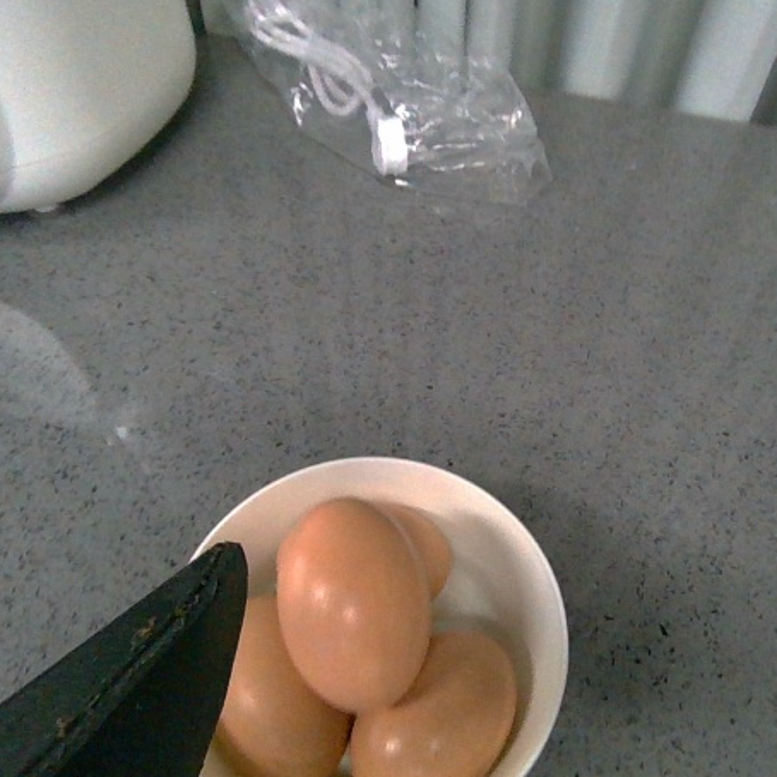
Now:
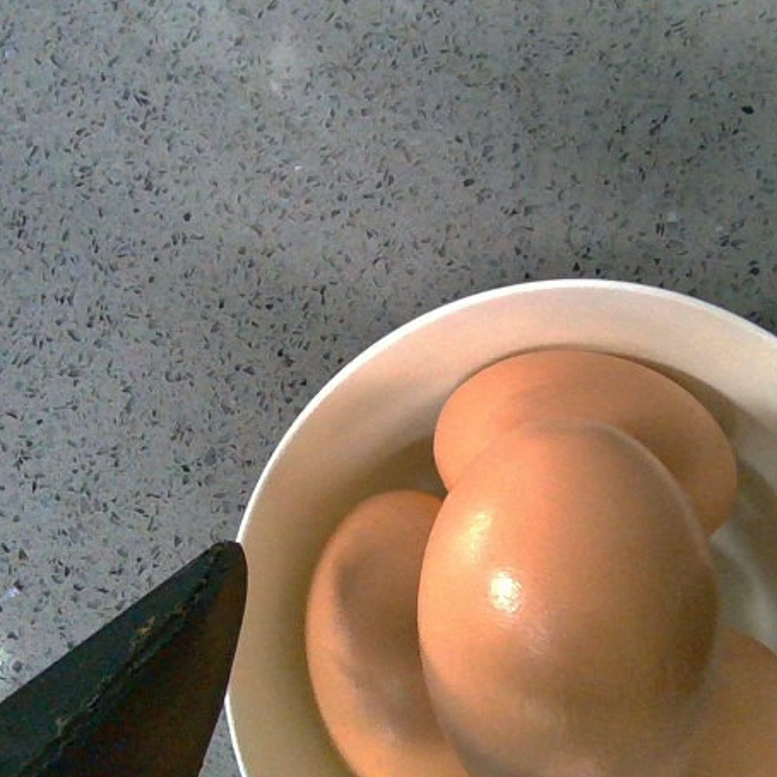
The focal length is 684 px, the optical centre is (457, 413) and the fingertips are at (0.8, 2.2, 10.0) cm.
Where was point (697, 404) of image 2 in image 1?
[424, 520]
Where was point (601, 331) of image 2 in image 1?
[366, 487]
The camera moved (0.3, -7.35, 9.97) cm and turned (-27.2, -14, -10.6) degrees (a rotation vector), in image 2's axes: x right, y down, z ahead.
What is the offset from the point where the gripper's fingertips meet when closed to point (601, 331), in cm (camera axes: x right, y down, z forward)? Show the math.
In image 1: (366, 487)
Lens distortion: small
Without the rotation = (366, 487) rotated by (27.2, 14, 10.6) degrees = (555, 147)
Shift in y = 147 - 331 = -184 px
Pixels from centre = 147 - 413 = -266 px
Depth = (focal length * move down - pixels from centre * move ahead) / shift = (684 * (-7.35) - (-266) * 9.97) / (-184) = (-5027.4 - (-2652.02)) / (-184) = -2375.38 / (-184) = 12.9 cm
Right of the camera = (x - centre x) * depth / focal length = (601 - 457) * 12.9 / 684 = 2.7 cm
Down from the camera = (y - centre y) * depth / focal length = (331 - 413) * 12.9 / 684 = -1.5 cm
From the fingertips = (right, down, depth) - fingertips = (2.7, -1.5, 12.9) - (0.8, 2.2, 10.0) = (1.9, -3.7, 2.9) cm
Between the fingers? no
